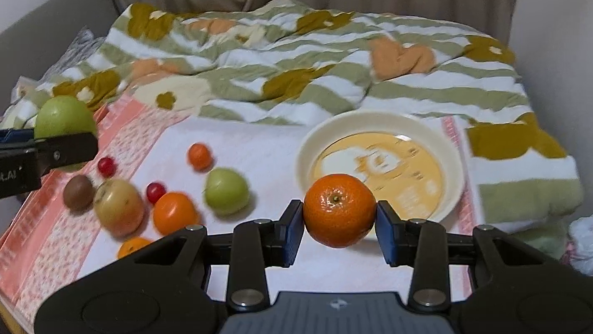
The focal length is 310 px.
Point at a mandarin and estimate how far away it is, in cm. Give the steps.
Pixel: (339, 211)
Endpoints: (336, 247), (342, 174)
Size in the image = sqrt((342 - 336)^2 + (247 - 174)^2) = 73 px
True size ≈ 3.3 cm
Depth = focal length * true size / size in the image = 310 * 3.3 / 73 = 14.0 cm
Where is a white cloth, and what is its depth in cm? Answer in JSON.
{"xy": [258, 144], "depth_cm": 43.6}
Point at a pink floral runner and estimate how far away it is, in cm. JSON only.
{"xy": [137, 132], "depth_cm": 46.9}
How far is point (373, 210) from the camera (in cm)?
13.3
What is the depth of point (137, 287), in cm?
5.2
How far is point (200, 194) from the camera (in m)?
0.37
